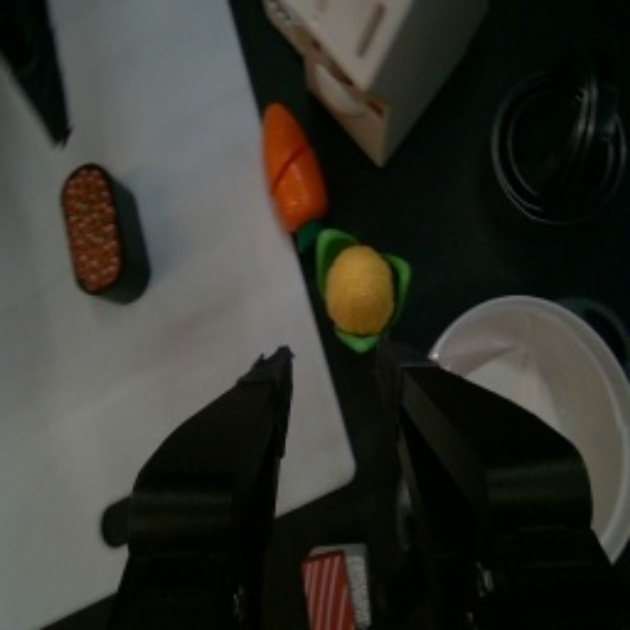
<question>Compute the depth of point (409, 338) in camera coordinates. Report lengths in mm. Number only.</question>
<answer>253</answer>
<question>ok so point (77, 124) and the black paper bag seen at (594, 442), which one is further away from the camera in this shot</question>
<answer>Not found</answer>
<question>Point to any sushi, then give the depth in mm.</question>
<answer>(99, 227), 253 mm</answer>
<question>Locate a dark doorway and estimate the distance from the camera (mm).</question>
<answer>Not visible</answer>
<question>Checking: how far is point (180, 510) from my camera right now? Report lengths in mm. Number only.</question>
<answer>58</answer>
